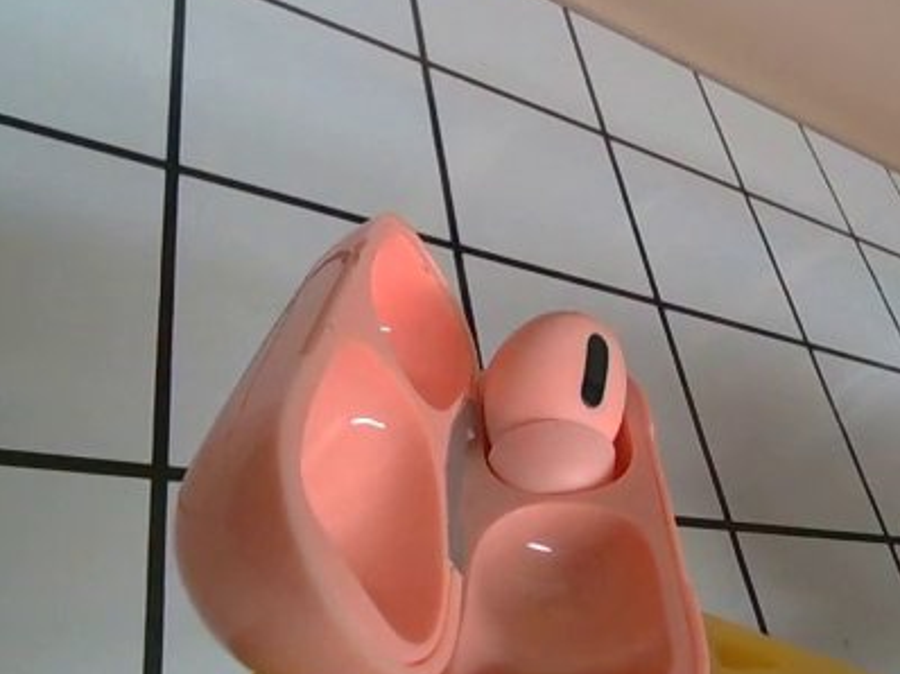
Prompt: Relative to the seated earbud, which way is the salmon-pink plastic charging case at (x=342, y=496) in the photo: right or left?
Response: left

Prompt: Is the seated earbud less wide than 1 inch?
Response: yes

